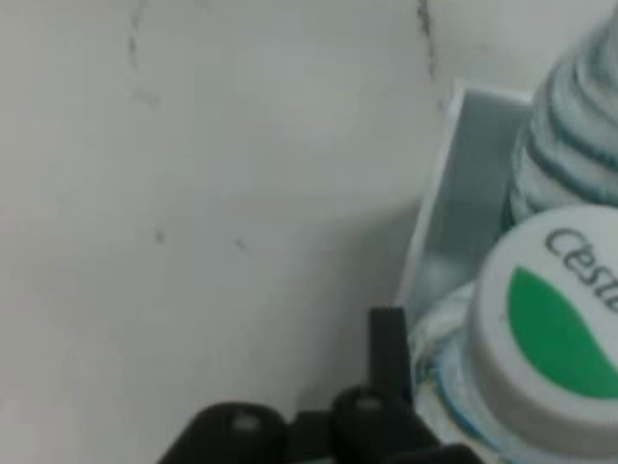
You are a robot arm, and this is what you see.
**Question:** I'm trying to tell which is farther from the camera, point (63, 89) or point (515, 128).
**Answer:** Point (63, 89).

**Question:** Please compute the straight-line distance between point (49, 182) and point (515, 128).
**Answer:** 18.4 cm.

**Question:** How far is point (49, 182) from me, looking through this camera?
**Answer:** 40.7 cm.

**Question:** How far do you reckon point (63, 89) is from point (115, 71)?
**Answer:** 2.1 cm.

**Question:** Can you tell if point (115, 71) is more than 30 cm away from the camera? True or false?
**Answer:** True.

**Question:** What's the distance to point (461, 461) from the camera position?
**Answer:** 11.1 cm.

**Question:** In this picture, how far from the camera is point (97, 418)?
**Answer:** 36.8 cm.

